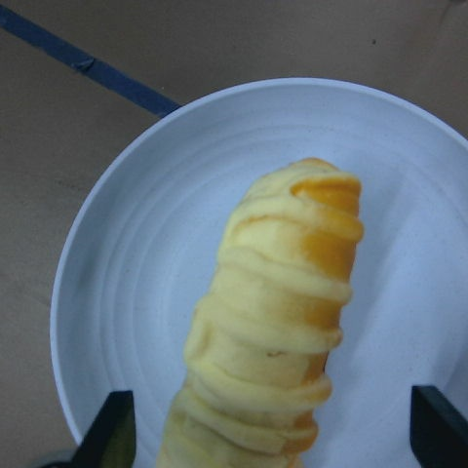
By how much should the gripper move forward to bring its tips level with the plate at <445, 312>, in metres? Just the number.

0.037

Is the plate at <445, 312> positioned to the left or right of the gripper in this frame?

right

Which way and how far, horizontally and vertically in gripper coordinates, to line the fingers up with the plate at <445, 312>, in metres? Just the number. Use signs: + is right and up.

0.078, 0.021

